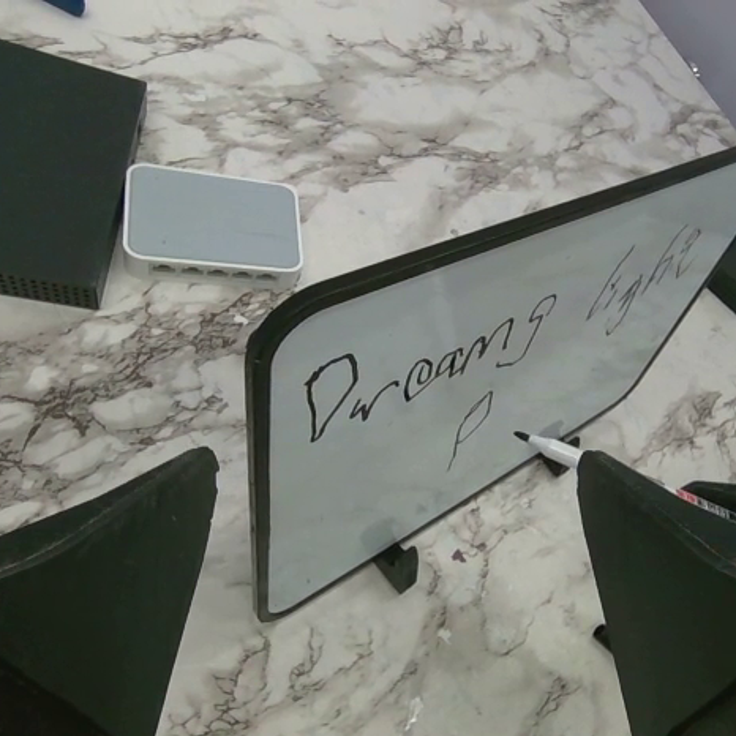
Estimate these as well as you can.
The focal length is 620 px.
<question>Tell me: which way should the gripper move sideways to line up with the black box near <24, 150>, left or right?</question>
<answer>left</answer>
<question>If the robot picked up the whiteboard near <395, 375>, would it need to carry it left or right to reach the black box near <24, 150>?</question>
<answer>left</answer>
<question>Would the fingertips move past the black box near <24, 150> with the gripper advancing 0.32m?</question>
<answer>yep</answer>
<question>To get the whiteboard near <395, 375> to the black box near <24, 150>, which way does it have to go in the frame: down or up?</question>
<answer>up</answer>
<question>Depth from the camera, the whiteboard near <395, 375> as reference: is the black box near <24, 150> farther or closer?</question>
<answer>farther</answer>
